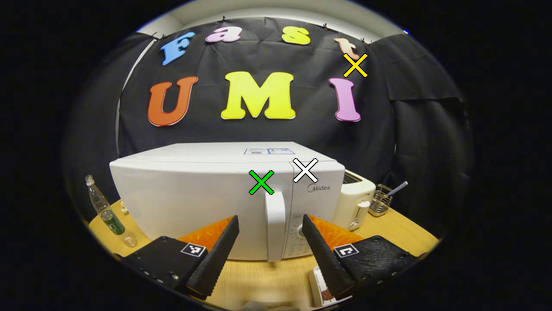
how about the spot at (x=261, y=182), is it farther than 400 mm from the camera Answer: No
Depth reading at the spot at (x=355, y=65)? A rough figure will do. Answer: Around 543 mm
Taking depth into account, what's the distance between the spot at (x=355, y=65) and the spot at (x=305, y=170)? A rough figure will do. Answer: Around 891 mm
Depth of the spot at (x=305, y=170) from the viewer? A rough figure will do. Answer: Around 158 mm
